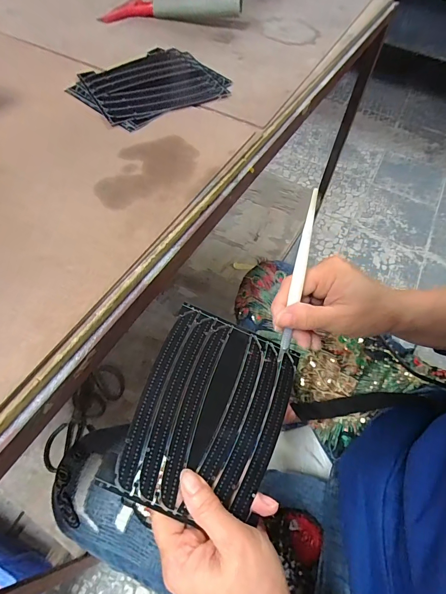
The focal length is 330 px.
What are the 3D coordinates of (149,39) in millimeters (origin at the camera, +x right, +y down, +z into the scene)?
(-113, -395, 511)

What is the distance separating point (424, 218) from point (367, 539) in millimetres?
1368

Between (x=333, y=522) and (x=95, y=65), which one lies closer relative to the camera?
(x=333, y=522)

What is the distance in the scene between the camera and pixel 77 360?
252 millimetres

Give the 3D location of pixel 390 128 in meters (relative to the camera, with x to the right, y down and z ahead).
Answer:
(0.801, -0.806, 1.600)

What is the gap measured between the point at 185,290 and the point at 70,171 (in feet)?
1.77

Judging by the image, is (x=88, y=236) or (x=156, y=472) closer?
(x=156, y=472)

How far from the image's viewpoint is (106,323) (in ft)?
0.89

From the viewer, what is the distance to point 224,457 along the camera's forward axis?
0.854 ft

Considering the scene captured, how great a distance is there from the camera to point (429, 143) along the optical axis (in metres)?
1.53

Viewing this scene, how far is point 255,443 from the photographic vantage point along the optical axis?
27.1 cm

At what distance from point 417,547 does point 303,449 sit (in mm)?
276

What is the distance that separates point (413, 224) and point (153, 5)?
119.8 cm

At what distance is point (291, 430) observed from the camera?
0.53 meters

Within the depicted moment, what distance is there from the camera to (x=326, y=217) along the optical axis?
135.2 centimetres

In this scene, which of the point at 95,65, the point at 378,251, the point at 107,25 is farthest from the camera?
the point at 378,251

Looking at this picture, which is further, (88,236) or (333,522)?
(333,522)

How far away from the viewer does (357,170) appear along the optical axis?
1.48 meters

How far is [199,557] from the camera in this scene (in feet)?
0.69

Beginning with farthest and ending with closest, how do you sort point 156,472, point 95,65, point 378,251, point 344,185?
point 344,185 > point 378,251 > point 95,65 > point 156,472

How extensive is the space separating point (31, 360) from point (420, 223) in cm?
148.1

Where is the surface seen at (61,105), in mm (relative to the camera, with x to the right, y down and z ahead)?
(-198, -235, 410)

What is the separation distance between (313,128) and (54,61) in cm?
142.5
